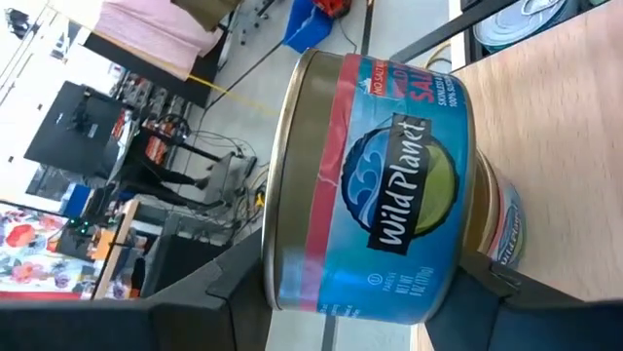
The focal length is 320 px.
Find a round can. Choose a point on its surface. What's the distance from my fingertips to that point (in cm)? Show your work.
Where the fingertips would meet: at (343, 233), depth: about 11.0 cm
Round can: at (371, 185), depth: about 7.0 cm
Forward = object depth - fingertip depth = 7.0 - 11.0 = -4.0 cm
Right of the fingertips: about 0.3 cm
Down from the fingertips: about -1.7 cm
Total distance = sqrt(forward^2 + right^2 + down^2) = sqrt((-4.0)^2 + 0.3^2 + (-1.7)^2) = 4.4 cm
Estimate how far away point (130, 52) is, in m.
4.49
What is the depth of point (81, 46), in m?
4.24
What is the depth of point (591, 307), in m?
0.04
